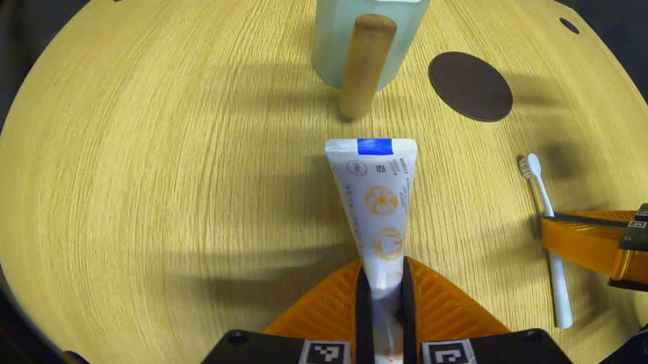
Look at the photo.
point (196, 267) camera distance - 17.5 cm
depth to point (264, 230) - 18.5 cm
point (197, 262) z distance from camera - 17.6 cm
